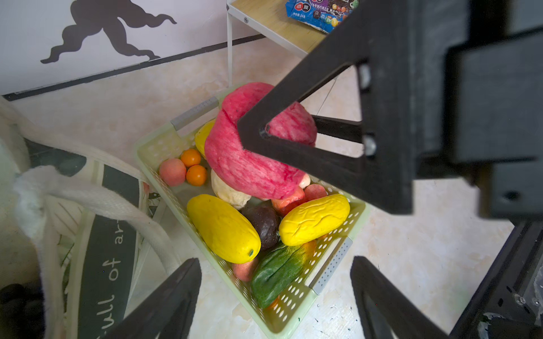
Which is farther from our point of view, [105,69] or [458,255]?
[105,69]

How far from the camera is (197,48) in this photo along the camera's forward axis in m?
0.498

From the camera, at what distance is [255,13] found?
297 millimetres

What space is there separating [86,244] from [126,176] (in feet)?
0.241

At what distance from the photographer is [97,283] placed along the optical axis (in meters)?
0.170

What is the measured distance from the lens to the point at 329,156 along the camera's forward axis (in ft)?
0.267

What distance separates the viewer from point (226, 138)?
4.22 inches

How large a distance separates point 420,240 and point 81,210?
49.9 centimetres

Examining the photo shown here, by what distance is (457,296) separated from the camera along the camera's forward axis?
13.03 inches

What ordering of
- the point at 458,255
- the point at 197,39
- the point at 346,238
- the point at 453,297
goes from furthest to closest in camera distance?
the point at 197,39 → the point at 458,255 → the point at 453,297 → the point at 346,238

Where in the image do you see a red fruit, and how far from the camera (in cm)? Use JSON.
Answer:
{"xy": [244, 164], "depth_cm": 10.9}

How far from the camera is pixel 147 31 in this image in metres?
0.416

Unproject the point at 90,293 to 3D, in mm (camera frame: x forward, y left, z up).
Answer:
(163, 159, -106)

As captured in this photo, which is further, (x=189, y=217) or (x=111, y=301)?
(x=189, y=217)

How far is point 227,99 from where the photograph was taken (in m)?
0.107

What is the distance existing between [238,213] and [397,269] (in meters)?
0.298

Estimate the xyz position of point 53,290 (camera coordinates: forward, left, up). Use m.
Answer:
(0.108, 0.126, -0.069)

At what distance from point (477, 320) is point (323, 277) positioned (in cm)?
30.8
